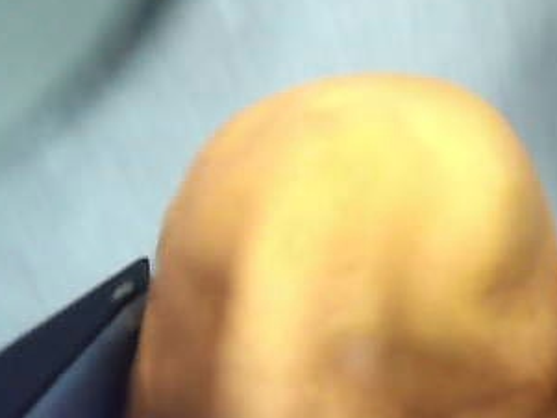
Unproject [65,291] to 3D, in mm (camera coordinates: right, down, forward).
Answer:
(-75, 29, 311)

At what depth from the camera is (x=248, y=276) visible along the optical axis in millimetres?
90

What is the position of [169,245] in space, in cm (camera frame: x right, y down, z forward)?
(-1.3, 0.4, 10.4)

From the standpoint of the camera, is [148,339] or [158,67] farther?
[158,67]

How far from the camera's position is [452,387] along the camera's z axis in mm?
89

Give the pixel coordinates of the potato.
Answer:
(352, 307)

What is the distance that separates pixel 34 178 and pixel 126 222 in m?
0.04

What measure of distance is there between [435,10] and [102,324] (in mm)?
202

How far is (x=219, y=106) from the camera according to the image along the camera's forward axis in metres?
0.30

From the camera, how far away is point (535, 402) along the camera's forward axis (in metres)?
0.10

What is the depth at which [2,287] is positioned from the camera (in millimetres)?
316

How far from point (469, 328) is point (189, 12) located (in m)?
0.23

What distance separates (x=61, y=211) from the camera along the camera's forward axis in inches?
12.26

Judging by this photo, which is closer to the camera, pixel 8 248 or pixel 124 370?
pixel 124 370

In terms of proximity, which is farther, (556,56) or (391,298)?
(556,56)

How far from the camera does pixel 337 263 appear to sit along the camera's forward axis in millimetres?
89

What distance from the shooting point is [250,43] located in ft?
0.97
